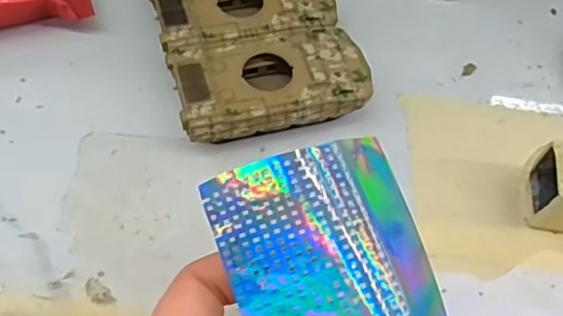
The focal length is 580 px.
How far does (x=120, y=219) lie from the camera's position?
0.862ft

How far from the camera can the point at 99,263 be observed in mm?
251

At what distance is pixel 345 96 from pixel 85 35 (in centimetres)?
15.0

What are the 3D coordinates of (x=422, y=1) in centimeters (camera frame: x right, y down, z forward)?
(8.5, -9.5, 35.2)

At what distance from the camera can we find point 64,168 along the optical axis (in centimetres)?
27.5

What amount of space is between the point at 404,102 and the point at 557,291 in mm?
116

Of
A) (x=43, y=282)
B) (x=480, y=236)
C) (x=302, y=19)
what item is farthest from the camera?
(x=302, y=19)

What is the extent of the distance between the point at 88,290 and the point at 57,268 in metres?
0.018

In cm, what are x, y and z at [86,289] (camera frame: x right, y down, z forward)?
(-8.3, 5.5, 24.5)

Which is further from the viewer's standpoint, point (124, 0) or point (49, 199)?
point (124, 0)

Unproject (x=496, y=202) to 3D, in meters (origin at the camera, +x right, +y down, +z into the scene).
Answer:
(0.104, 0.021, 0.283)

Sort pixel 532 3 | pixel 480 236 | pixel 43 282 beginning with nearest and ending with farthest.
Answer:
pixel 43 282 < pixel 480 236 < pixel 532 3

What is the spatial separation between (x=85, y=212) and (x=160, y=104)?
0.069m

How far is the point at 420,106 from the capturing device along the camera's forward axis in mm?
310

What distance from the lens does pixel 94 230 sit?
10.22 inches

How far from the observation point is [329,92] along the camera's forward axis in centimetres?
28.1

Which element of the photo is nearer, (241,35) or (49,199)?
(49,199)

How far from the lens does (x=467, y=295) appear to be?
10.05 inches

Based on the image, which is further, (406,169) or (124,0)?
(124,0)

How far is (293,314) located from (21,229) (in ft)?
0.484

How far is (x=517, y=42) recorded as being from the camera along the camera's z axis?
1.123ft

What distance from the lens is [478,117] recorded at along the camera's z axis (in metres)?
0.310

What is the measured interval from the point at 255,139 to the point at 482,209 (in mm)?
114
